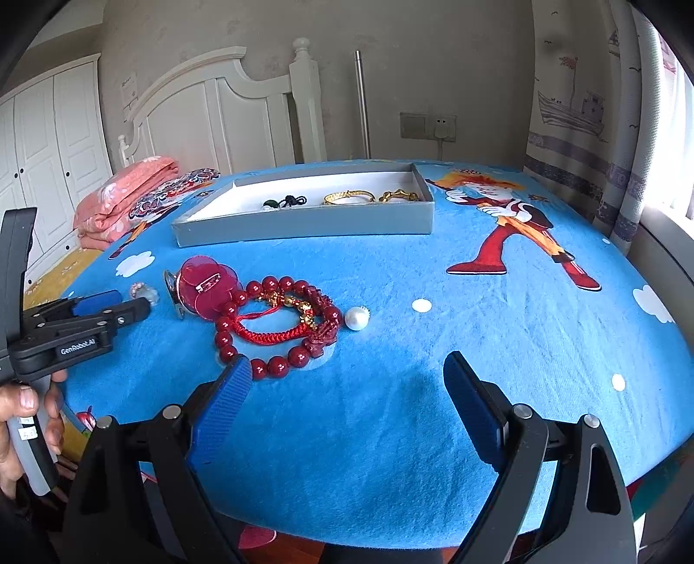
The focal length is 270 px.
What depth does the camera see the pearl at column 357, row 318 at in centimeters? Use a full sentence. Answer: The photo places the pearl at column 357, row 318 at a depth of 15.5 cm.
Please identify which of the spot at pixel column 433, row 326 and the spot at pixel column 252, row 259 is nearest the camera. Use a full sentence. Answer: Of the two, the spot at pixel column 433, row 326 and the spot at pixel column 252, row 259, the one nearest the camera is the spot at pixel column 433, row 326.
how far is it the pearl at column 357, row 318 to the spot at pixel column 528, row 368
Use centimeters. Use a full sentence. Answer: The real-world distance between the pearl at column 357, row 318 and the spot at pixel column 528, row 368 is approximately 10.5 cm.
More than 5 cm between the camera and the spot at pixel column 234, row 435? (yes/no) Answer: yes
